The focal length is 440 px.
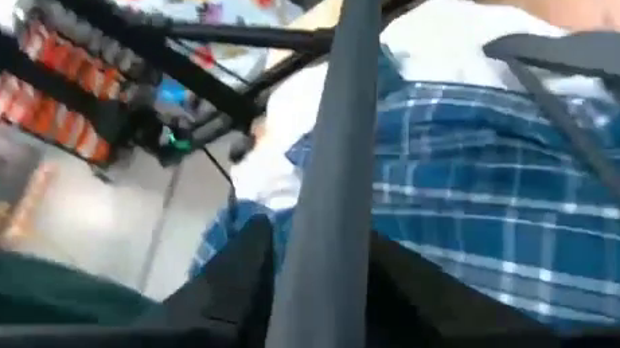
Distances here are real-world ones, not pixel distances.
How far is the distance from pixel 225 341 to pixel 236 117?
2.031ft

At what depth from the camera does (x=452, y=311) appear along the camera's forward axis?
0.209ft

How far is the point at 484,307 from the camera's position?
0.066 m

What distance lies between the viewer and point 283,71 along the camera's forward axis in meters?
0.618

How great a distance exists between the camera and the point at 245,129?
662 mm

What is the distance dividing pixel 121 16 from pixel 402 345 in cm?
57.4

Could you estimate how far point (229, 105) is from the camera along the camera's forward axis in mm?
635

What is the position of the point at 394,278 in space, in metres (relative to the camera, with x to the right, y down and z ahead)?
(0.014, 0.017, 0.075)

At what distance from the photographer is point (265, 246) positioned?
8.4cm

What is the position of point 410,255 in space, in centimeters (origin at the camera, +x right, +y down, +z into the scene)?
(1.8, 1.5, 8.2)

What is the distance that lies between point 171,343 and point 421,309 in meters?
0.042

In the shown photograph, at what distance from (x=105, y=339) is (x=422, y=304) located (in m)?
0.047

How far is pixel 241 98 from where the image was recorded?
2.112 feet

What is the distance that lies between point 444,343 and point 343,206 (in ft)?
0.083

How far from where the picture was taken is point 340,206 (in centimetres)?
7.4

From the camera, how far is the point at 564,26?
34.9 cm

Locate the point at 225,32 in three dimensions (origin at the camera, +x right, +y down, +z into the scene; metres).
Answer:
(-0.110, -0.182, 0.544)
